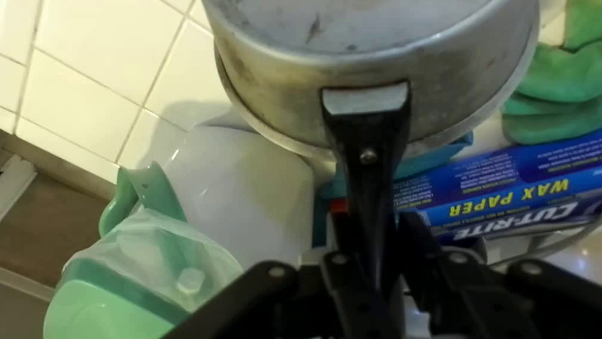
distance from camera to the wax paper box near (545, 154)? Looking through the camera, the wax paper box near (545, 154) is about 36.9 cm away.
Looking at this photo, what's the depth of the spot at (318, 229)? In this image, the depth of the spot at (318, 229) is roughly 43.3 cm.
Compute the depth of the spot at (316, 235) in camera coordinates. The spot at (316, 235) has a depth from the camera of 42.9 cm.
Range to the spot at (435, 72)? Looking through the camera, the spot at (435, 72) is about 14.5 cm away.
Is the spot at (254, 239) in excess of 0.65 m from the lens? no
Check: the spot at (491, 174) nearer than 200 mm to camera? no
